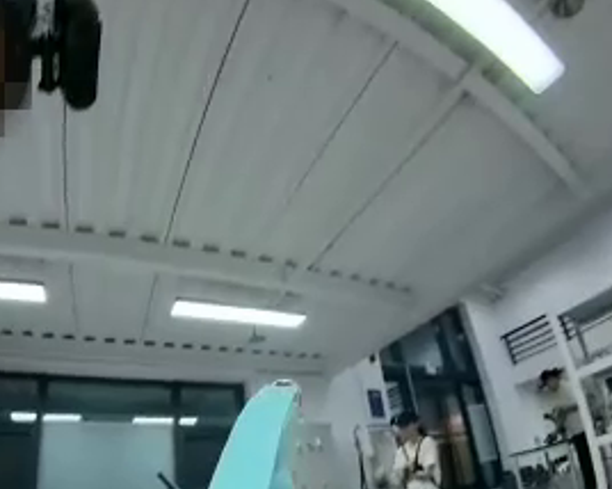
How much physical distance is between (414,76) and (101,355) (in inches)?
156.42

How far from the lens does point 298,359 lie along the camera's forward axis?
4.653m

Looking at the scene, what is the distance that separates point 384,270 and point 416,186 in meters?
1.018

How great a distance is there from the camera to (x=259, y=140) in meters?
2.039

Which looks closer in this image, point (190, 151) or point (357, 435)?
point (190, 151)

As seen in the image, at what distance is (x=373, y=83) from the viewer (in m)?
1.882

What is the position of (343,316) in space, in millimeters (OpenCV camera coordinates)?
(437, 799, 3892)

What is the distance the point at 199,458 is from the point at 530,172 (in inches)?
173.24

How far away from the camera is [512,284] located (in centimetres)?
741.4

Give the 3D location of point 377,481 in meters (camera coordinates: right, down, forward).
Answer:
(1.040, 2.987, 3.796)

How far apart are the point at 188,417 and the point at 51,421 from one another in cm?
168.7

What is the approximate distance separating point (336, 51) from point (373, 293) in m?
2.214

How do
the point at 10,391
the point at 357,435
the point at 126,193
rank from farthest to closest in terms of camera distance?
the point at 357,435 > the point at 10,391 > the point at 126,193

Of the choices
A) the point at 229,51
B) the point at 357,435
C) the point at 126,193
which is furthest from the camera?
the point at 357,435

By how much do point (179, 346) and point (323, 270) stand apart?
2.095 metres

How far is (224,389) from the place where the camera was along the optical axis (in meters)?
4.219

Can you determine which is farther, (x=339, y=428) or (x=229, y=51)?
(x=339, y=428)

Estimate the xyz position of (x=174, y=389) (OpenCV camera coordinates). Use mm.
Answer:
(-1670, 1793, 3908)

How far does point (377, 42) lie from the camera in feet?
5.599

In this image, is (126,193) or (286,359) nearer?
(126,193)

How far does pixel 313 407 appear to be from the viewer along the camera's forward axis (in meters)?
4.330

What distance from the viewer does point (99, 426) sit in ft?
10.418

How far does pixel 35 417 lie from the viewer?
2870mm
